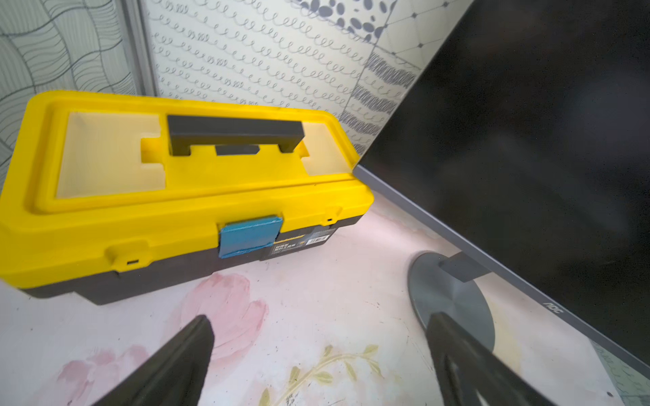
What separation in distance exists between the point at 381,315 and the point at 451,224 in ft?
0.70

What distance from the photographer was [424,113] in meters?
0.22

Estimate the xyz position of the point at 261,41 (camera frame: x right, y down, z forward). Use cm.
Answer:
(-10.6, -26.3, 40.6)

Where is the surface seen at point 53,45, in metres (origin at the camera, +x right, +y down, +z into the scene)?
(-0.342, -0.183, 0.290)

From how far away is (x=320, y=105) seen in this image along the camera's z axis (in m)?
0.48

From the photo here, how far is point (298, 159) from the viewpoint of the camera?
283 millimetres

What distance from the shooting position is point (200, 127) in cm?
19.9

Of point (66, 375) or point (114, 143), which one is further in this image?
point (66, 375)

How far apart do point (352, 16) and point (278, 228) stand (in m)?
0.34

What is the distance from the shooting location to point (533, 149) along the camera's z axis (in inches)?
7.98

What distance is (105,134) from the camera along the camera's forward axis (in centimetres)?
20.8

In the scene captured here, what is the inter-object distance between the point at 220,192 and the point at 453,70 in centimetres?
23.1

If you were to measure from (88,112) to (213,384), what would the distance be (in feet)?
1.00

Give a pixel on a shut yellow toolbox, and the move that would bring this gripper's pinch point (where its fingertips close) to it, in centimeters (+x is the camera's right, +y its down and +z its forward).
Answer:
(176, 182), offset (-13.2, -6.3, 11.2)

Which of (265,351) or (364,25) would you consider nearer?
(265,351)

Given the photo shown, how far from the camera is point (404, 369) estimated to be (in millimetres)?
363

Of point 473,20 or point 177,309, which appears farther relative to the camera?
point 177,309

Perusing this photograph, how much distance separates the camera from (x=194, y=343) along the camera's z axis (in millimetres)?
83
